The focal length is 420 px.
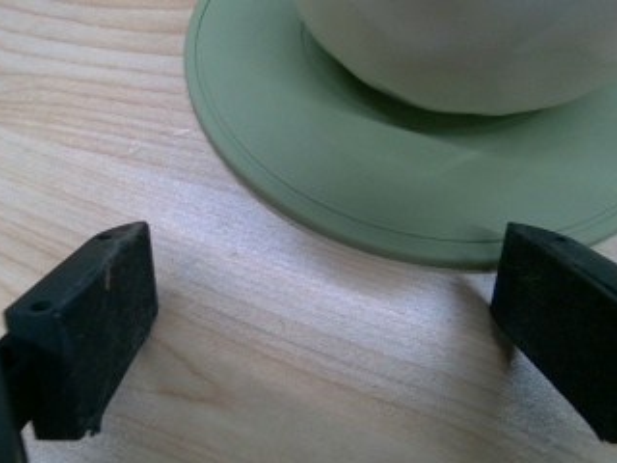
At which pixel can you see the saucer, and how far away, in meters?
(421,184), 0.113 meters

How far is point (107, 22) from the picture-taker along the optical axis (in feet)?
0.476

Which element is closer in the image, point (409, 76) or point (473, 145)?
point (409, 76)

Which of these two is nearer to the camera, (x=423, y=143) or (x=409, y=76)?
(x=409, y=76)

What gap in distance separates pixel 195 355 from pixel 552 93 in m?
0.097

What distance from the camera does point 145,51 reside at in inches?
5.47

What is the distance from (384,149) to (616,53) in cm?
5.3

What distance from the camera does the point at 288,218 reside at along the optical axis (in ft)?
0.365

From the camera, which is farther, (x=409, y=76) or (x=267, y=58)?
(x=267, y=58)

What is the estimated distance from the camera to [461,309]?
10.2cm

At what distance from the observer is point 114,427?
0.284 feet

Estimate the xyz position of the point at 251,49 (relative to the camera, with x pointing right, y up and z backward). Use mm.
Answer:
(-18, 59, -134)

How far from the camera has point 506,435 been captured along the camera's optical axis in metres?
0.090

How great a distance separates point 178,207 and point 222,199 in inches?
0.48

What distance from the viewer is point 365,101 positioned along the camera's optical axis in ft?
0.410

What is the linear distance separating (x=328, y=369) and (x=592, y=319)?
0.051 meters

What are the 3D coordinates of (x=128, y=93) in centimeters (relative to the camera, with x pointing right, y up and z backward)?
(-5.7, 4.4, -13.0)

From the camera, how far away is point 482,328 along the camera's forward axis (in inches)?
3.93
